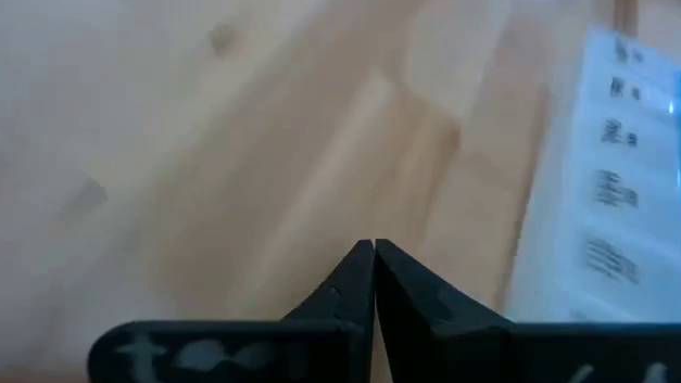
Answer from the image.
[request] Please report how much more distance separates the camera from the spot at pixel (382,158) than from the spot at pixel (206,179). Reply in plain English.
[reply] Just about 21 mm.
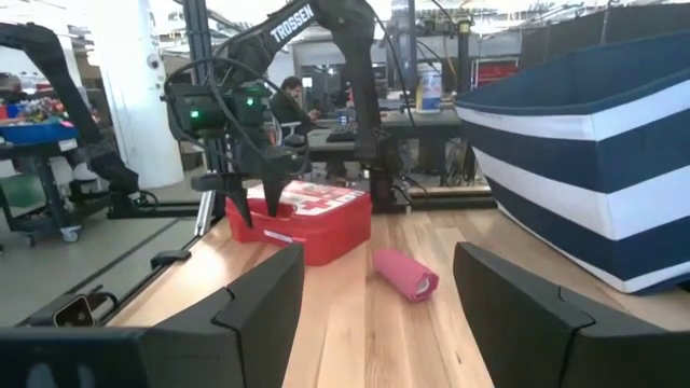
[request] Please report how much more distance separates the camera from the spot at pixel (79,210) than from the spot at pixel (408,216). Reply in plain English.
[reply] Just about 2047 mm.
